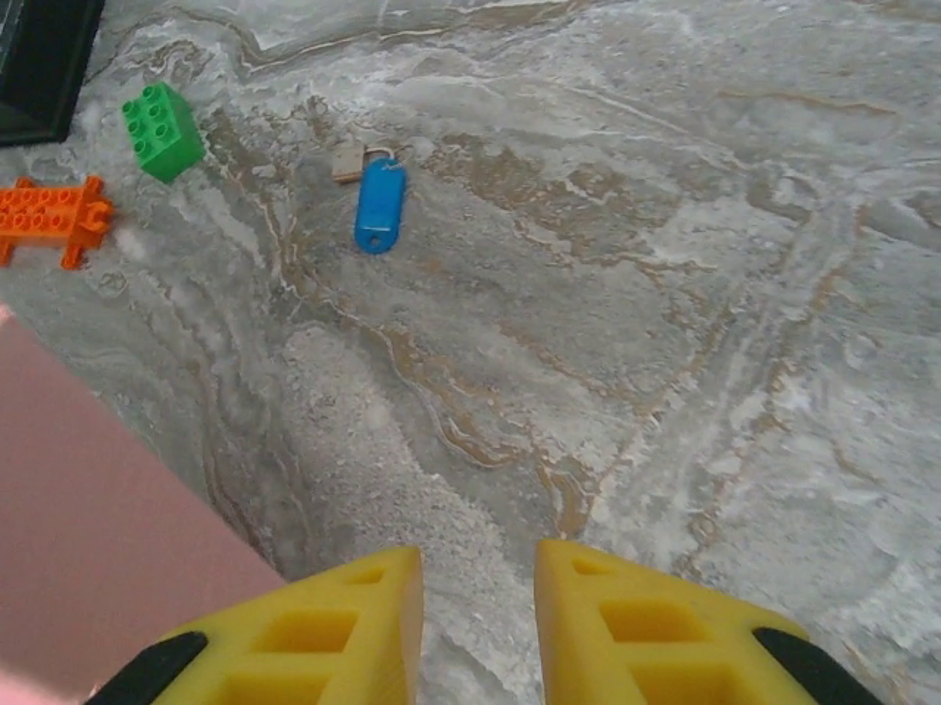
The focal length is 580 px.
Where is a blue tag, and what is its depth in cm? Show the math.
Pixel: (384, 176)
Opposite edges: (372, 253), (388, 158)
Span in the image = √((388 − 372)² + (253 − 158)²) = 96 px
Actual span ≈ 4.9 cm
Distance = focal length × actual span ÷ span in the image = 580 × 4.9 ÷ 96 = 29.6 cm
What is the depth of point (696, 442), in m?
0.22
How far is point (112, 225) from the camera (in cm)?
34.7
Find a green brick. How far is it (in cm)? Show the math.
Pixel: (158, 118)
Opposite edges: (145, 86), (177, 173)
Span in the image = √((177 − 145)² + (173 − 86)²) = 93 px
Actual span ≈ 5.3 cm
Distance = focal length × actual span ÷ span in the image = 580 × 5.3 ÷ 93 = 33.1 cm
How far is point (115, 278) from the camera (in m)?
0.34
